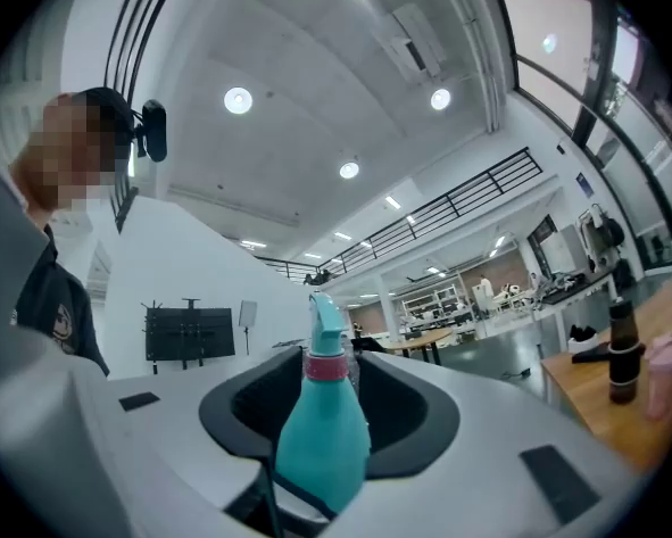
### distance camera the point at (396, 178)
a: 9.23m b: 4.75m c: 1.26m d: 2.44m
b: 4.75m

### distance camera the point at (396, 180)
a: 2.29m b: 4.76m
b: 4.76m

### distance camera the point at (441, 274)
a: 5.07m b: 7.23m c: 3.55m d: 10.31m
a: 5.07m

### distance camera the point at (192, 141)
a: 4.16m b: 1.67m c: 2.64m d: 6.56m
c: 2.64m

